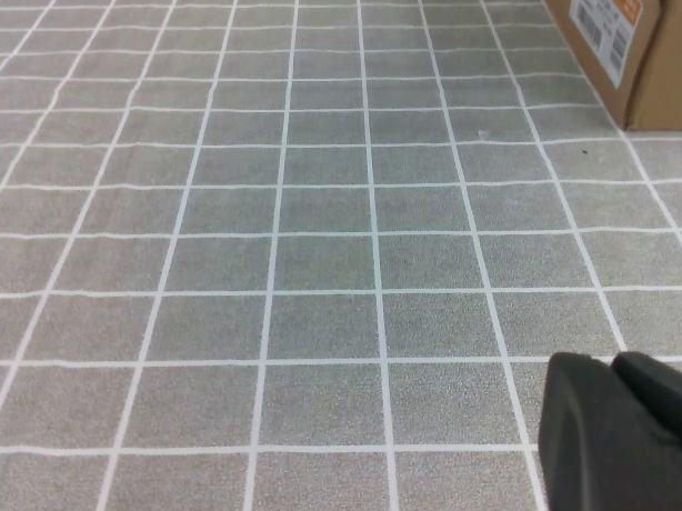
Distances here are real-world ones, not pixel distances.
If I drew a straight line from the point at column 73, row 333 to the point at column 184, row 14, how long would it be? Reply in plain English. Taking depth into account, the point at column 73, row 333 and the point at column 184, row 14 are 32.5 cm apart.
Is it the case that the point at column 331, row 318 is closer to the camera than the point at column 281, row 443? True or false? false
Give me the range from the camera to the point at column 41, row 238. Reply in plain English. Looking through the camera, the point at column 41, row 238 is about 33.4 cm away.
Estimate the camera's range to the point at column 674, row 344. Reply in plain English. The depth of the point at column 674, row 344 is 27.7 cm.
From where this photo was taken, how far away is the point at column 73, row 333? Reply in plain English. In camera coordinates, the point at column 73, row 333 has a depth of 28.8 cm.
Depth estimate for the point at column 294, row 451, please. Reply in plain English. Relative to the camera, the point at column 294, row 451 sits at a depth of 24.4 cm.
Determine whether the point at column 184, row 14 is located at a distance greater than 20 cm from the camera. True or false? true
